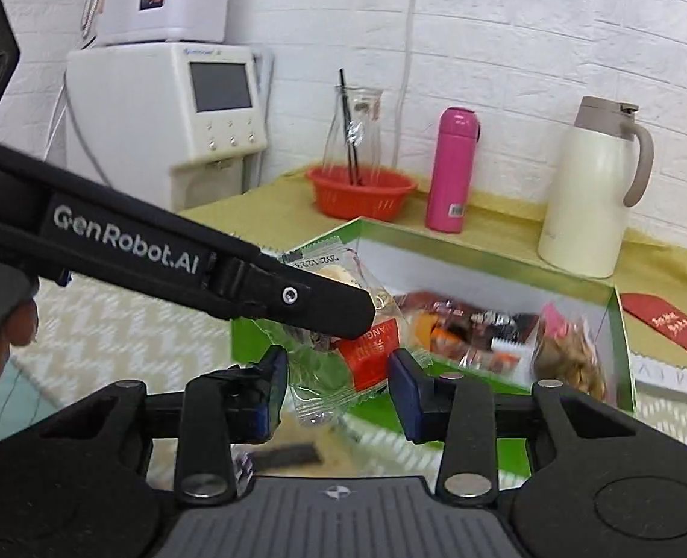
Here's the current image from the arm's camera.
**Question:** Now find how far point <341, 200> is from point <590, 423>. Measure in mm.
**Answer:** 625 millimeters or so.

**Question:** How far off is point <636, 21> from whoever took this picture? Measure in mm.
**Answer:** Point <636, 21> sits about 526 millimeters away.

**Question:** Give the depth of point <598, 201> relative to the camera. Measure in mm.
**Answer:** Looks like 559 millimeters.

